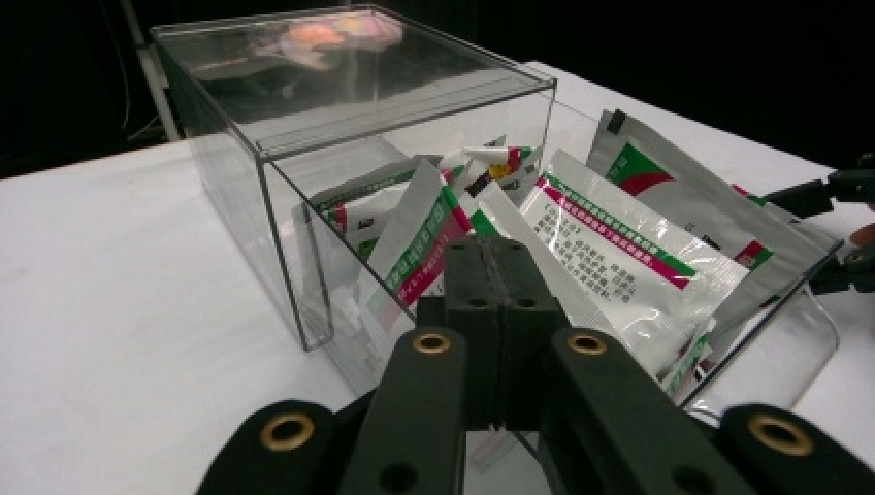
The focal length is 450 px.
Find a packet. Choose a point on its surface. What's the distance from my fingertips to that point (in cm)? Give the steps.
Where the fingertips would meet: at (475, 277), depth ≈ 11.4 cm
Packet: at (657, 279), depth ≈ 13.8 cm
Ahead = object depth - fingertip depth = 13.8 - 11.4 = 2.4 cm
Right of the fingertips ≈ 5.8 cm
Down from the fingertips ≈ 0.2 cm
Distance = √(ahead² + right² + down²) = √(2.4² + 5.8² + 0.2²) = 6.3 cm
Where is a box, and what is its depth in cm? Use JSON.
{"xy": [322, 93], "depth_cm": 20.5}
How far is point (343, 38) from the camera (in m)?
0.279
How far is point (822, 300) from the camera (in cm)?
27.4
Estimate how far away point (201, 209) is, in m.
0.315
